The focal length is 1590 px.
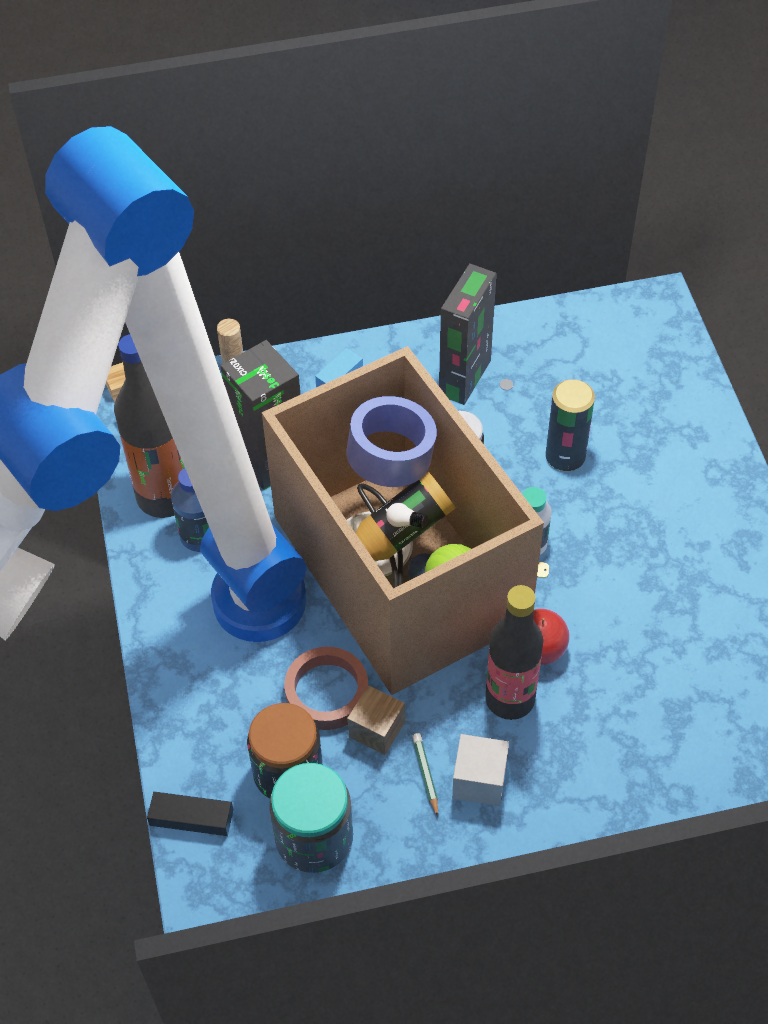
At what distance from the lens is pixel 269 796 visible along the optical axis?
182.8cm

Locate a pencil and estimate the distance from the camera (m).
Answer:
[425,771], 1.845 m

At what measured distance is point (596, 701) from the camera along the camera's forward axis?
1904 mm

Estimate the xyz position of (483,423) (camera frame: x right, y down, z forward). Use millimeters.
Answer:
(134, -119, 2142)

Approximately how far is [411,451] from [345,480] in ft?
0.691

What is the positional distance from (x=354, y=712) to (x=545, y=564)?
0.334 m

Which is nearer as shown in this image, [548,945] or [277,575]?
[548,945]

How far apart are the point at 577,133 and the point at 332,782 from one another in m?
1.079

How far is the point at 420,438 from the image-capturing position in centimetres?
192.3

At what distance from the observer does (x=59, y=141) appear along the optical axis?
2.114 m

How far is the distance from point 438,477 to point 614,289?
0.461 metres

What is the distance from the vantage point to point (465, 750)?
5.934ft

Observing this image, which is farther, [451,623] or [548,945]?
[451,623]

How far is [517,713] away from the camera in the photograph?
1880 millimetres

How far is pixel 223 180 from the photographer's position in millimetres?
2235

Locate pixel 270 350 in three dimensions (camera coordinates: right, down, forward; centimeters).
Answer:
(-14.0, -20.0, 197.2)

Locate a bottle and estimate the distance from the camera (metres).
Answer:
[145, 437], 1.920 metres

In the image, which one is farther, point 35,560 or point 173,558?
point 173,558

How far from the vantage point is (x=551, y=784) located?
72.61 inches
